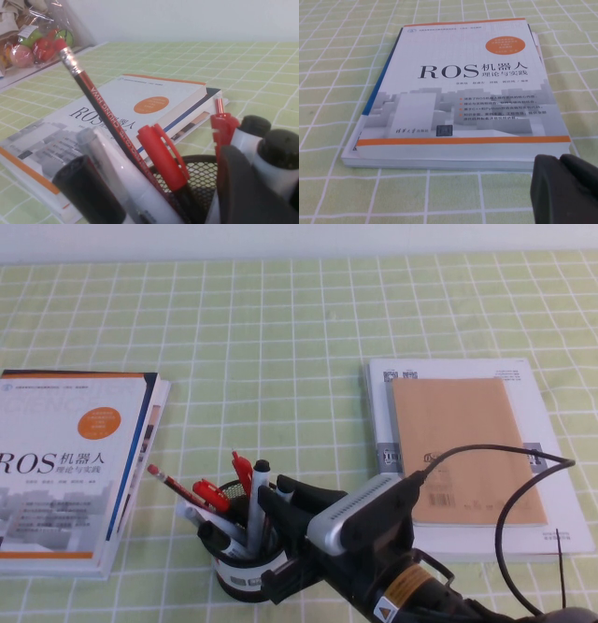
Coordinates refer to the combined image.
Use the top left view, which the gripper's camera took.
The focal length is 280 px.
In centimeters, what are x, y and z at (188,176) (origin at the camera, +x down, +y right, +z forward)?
(3.5, 2.4, 16.1)

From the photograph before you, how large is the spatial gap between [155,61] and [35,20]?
25.80 inches

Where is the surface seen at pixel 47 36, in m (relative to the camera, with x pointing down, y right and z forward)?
(-0.290, -0.363, 1.050)

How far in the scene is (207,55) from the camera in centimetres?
64.4

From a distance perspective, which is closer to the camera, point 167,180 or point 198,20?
point 167,180

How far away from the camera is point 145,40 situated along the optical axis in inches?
35.26

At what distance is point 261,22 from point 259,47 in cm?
6.0

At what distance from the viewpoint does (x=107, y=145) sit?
0.463ft

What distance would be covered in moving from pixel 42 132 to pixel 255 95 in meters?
0.318

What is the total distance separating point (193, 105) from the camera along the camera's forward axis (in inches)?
15.92

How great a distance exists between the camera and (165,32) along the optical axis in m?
0.824

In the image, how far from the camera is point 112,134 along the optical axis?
0.153m

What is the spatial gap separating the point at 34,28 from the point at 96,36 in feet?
0.721

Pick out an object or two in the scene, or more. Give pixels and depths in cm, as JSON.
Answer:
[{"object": "red pen", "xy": [161, 154], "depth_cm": 16.3}, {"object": "pencil", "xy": [93, 93], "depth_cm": 14.6}]

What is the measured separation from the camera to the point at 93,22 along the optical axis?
1.026m

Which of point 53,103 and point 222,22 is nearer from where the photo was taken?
point 53,103

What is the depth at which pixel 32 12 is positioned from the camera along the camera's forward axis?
1102 millimetres

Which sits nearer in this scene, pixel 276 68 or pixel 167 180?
pixel 167 180
